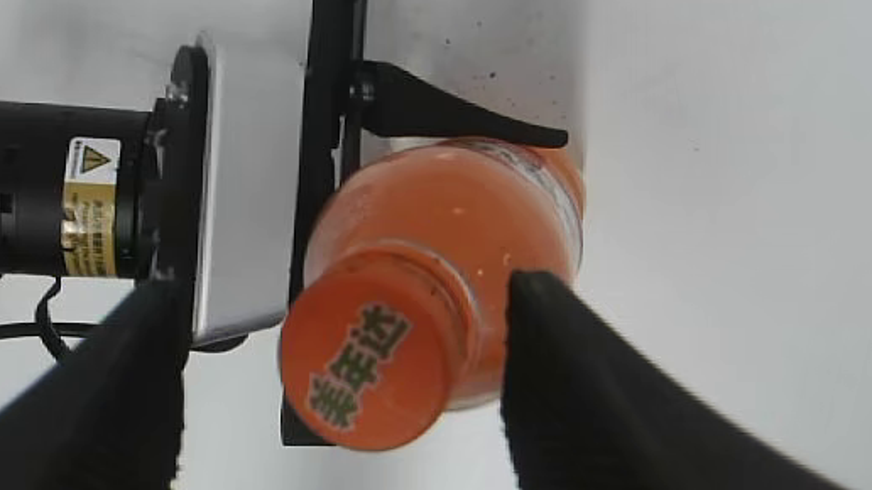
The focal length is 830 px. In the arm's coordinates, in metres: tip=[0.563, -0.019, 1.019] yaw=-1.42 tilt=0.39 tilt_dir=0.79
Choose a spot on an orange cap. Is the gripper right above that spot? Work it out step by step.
Orange cap: at (370, 335)
Spot straight below the gripper: (359, 316)
Gap right in the picture ~ 0.002 m
Gap up in the picture ~ -0.003 m
Picture right, in the arm's axes = (cos(yaw), sin(yaw)) = (cos(-1.42), sin(-1.42)) = (0.150, -0.989)
Picture up, in the arm's axes = (-sin(yaw), cos(yaw)) = (0.989, 0.150)
Move = gap right * picture right + gap up * picture up = 0.002 * (0.150, -0.989) + (-0.003) * (0.989, 0.150) = (-0.003, -0.002) m
Goal = tip + move = (0.563, -0.019) + (-0.003, -0.002) = (0.560, -0.021) m
Length of the move = sqrt((-0.003)**2 + (-0.002)**2) = 0.004 m
Lined up (within 0.02 m)? 0.004 < 0.02, so yes
